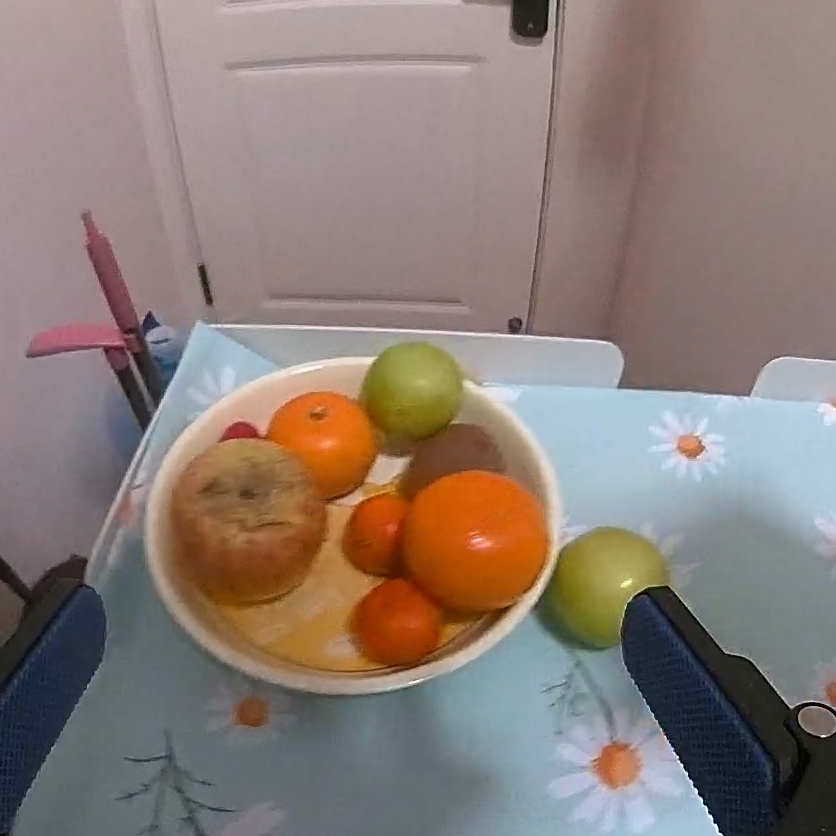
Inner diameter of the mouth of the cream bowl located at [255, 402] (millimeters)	185 millimeters
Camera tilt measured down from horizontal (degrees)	46 deg
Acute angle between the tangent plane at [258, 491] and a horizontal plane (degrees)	11 deg
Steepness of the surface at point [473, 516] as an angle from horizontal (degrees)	8 deg
